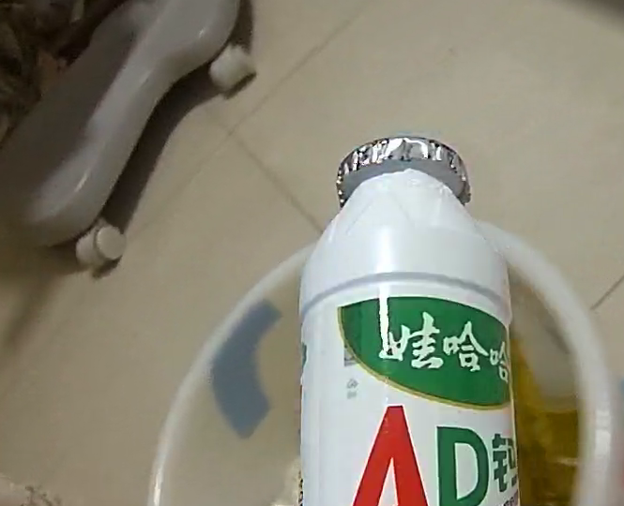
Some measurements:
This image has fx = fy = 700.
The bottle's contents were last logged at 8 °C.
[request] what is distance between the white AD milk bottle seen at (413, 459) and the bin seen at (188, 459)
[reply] 22 centimeters
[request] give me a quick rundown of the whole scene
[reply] A white bottle with a foil-covered top and a green and red label is in the foreground, above a round whitish container. Behind it is a tiled floor, with part of a grey wheeled base at the upper left.
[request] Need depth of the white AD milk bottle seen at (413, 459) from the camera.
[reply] 8 centimeters
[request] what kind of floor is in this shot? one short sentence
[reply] The floor is covered in beige tiles.
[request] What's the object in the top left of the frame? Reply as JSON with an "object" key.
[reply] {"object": "grey plastic base with small white casters"}
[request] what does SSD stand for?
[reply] Solid-state drive
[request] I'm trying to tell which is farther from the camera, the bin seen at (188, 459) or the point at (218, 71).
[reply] The point at (218, 71)
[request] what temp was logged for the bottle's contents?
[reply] 8 °C
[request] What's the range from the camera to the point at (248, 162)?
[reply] 101 centimeters
